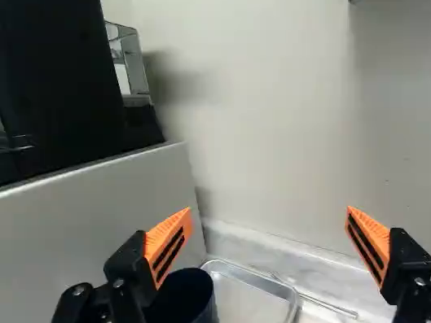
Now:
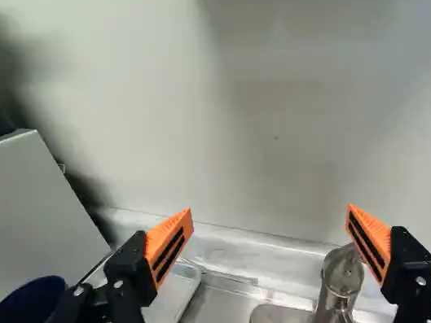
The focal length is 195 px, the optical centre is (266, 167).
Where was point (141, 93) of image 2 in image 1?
[274, 116]
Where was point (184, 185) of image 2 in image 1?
[290, 202]
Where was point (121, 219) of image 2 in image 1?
[222, 230]
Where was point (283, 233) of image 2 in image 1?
hidden
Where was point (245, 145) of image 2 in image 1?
[369, 165]
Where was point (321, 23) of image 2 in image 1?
out of view
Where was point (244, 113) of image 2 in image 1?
[376, 135]
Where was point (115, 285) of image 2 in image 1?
on the gripper
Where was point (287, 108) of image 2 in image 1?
[425, 131]
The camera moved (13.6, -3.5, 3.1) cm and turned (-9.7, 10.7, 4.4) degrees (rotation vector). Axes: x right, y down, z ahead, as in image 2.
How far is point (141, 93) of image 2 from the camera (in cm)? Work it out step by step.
Same point in image 1: (274, 116)
Lens distortion: small
With the camera's turn undone = (274, 116) rotated by (9.7, -10.7, -4.4) degrees = (231, 79)
Parallax in x = 231 - 141 = 90 px
Pixels from centre = 231 - 266 = -35 px
Depth = (focal length * move right - pixels from centre * move ahead) / parallax = (195 * 13.6 - (-35) * 3.1) / 90 = (2652 - (-108.5)) / 90 = 2760.5 / 90 = 30.7 cm
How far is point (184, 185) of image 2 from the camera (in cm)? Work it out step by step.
Same point in image 1: (290, 202)
Lens distortion: small
With the camera's turn undone = (290, 202) rotated by (9.7, -10.7, -4.4) degrees = (255, 168)
Parallax in x = 255 - 184 = 71 px
Pixels from centre = 255 - 266 = -11 px
Depth = (focal length * move right - pixels from centre * move ahead) / parallax = (195 * 13.6 - (-11) * 3.1) / 71 = (2652 - (-34.1)) / 71 = 2686.1 / 71 = 37.8 cm
